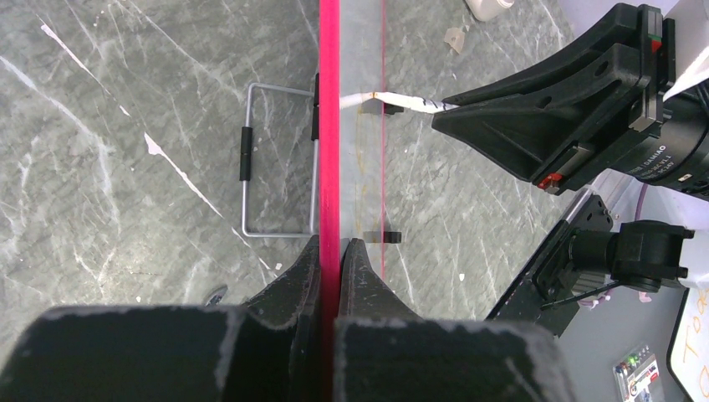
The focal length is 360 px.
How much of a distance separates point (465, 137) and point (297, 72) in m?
0.21

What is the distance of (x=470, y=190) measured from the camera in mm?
484

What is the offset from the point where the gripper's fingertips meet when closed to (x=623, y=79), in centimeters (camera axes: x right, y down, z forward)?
(13.3, -7.5, 1.9)

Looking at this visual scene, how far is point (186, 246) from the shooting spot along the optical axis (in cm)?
33.6

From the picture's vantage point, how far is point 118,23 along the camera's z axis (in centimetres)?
31.4

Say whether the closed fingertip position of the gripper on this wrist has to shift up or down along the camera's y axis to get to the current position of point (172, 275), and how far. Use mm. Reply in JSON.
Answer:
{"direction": "down", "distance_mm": 49}

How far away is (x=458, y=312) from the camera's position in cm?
47.3

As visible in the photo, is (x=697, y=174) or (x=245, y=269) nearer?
(x=697, y=174)

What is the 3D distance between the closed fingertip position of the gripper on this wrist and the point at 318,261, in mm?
40

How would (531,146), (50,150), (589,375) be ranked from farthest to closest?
1. (589,375)
2. (50,150)
3. (531,146)

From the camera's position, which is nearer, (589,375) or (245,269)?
(245,269)

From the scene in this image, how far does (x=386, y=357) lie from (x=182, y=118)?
14.05 inches

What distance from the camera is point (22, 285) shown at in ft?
0.93

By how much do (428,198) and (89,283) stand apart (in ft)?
1.18

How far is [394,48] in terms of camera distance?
436 millimetres

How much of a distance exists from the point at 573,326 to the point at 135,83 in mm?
668

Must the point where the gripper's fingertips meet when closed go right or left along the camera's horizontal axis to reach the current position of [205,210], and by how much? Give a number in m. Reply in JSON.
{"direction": "left", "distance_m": 0.135}

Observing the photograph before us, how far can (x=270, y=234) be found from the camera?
369 mm

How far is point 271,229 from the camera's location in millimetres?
369

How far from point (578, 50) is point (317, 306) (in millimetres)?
215

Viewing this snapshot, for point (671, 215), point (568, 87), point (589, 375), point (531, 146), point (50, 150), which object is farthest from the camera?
point (671, 215)

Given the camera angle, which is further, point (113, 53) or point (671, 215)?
point (671, 215)

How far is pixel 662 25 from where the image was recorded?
7.29 inches

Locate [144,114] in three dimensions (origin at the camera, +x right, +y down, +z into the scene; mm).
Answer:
(-188, -80, 322)

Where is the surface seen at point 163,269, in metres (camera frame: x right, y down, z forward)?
(-0.173, 0.060, 0.327)

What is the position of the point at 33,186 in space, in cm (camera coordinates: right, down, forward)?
(-25.8, -1.4, 28.8)

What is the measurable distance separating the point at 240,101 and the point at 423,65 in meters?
0.23
